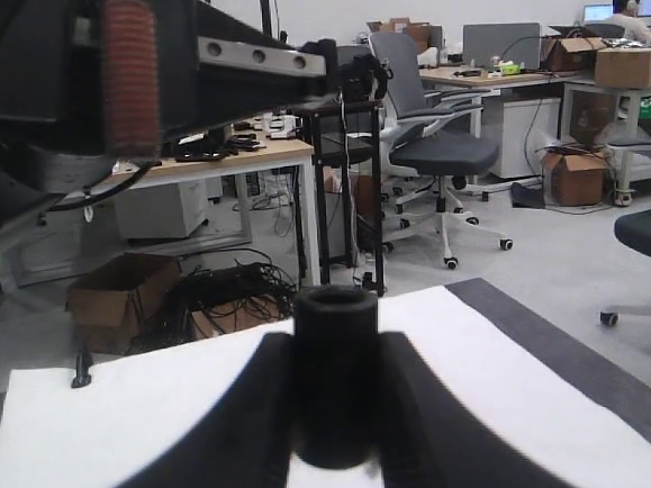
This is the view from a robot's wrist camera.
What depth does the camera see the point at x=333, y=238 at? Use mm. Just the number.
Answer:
2778
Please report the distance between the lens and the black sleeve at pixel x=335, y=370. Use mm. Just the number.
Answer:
107
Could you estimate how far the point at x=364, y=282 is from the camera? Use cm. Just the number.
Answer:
255.2
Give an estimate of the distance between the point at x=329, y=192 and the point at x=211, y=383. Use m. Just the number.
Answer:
2.062
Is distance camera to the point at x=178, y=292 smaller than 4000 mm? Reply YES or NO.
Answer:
YES
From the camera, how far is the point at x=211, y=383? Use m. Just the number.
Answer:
0.683
